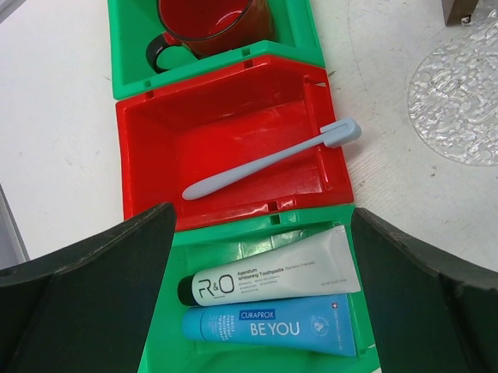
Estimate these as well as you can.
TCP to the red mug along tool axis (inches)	10
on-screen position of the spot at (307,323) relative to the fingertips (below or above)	below
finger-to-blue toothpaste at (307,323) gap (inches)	6
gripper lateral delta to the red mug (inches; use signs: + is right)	-2
